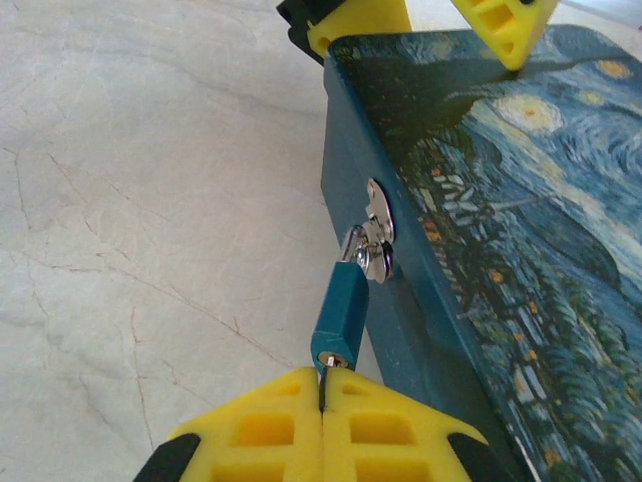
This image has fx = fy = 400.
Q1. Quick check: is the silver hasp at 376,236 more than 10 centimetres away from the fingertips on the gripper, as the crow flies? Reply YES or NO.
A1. NO

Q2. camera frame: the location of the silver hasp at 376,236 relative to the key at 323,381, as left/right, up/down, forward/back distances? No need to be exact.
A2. 2 centimetres right, 3 centimetres up and 4 centimetres forward

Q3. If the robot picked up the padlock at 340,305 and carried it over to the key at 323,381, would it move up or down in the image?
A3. down

